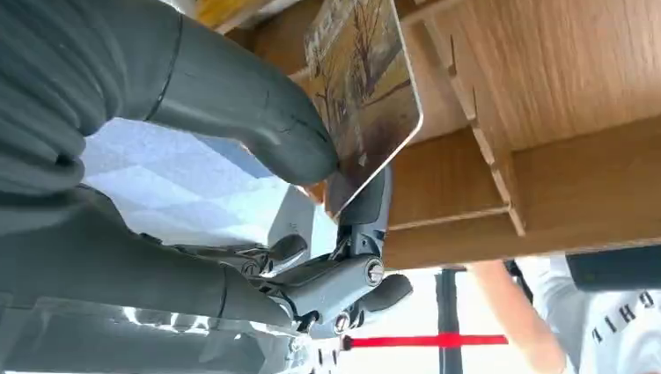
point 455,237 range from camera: 23.5 cm.
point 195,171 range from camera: 209.4 cm.
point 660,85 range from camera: 18.5 cm.
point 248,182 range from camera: 219.6 cm.
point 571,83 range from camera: 19.2 cm.
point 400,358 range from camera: 350.3 cm.
